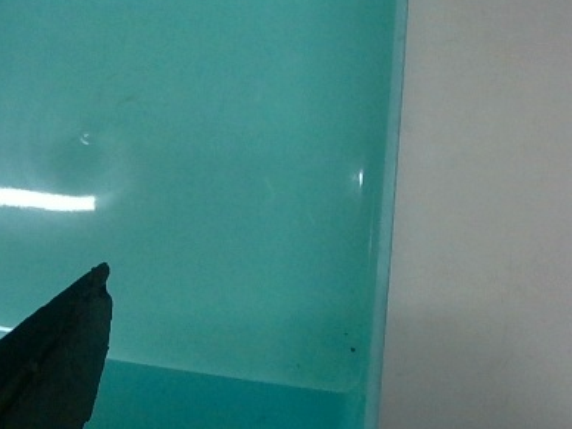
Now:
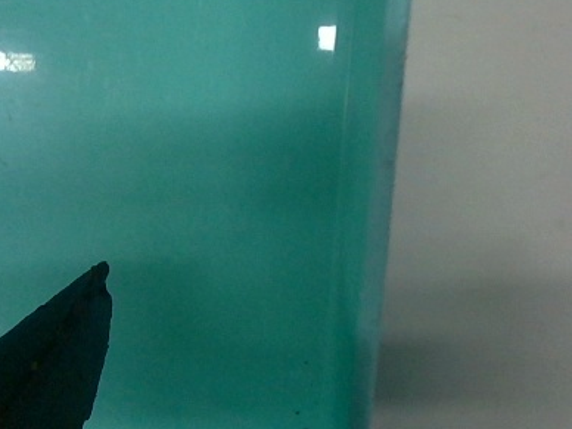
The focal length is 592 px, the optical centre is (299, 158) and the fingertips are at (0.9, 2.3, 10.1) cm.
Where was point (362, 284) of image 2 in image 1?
[379, 236]
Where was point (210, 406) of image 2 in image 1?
[276, 332]
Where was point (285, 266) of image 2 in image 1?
[334, 222]
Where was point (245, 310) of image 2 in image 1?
[305, 255]
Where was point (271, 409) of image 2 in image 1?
[325, 332]
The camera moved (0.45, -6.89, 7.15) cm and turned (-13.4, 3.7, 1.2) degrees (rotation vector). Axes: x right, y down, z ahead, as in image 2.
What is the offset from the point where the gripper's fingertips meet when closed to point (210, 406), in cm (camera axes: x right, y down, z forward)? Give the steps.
Match in image 1: (276, 332)
Lens distortion: small
Corrected for the turn = (276, 332) rotated by (13.4, -3.7, -1.2) degrees = (241, 190)
Parallax in y = 190 - 406 = -216 px
Pixels from centre = 190 - 158 = 32 px
Depth = (focal length * move down - pixels from centre * move ahead) / parallax = (592 * (-6.89) - 32 * 7.15) / (-216) = (-4078.88 - 228.8) / (-216) = -4307.68 / (-216) = 19.9 cm
Right of the camera = (x - centre x) * depth / focal length = (210 - 299) * 19.9 / 592 = -3.0 cm
Down from the camera = (y - centre y) * depth / focal length = (406 - 158) * 19.9 / 592 = 8.3 cm
From the fingertips = (right, down, depth) - fingertips = (-3.0, 8.3, 19.9) - (0.9, 2.3, 10.1) = (-3.9, 6.0, 9.8) cm
Between the fingers? no
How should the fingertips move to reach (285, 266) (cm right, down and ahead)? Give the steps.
Match in image 1: (334, 222)
Lens distortion: small
Corrected for the turn = (334, 222) rotated by (13.4, -3.7, -1.2) degrees = (295, 83)
Parallax in y = 83 - 266 = -183 px
Pixels from centre = 83 - 158 = -75 px
Depth = (focal length * move down - pixels from centre * move ahead) / parallax = (592 * (-6.89) - (-75) * 7.15) / (-183) = (-4078.88 - (-536.25)) / (-183) = -3542.63 / (-183) = 19.4 cm
Right of the camera = (x - centre x) * depth / focal length = (285 - 299) * 19.4 / 592 = -0.5 cm
Down from the camera = (y - centre y) * depth / focal length = (266 - 158) * 19.4 / 592 = 3.5 cm
From the fingertips = (right, down, depth) - fingertips = (-0.5, 3.5, 19.4) - (0.9, 2.3, 10.1) = (-1.4, 1.2, 9.3) cm
Between the fingers? no
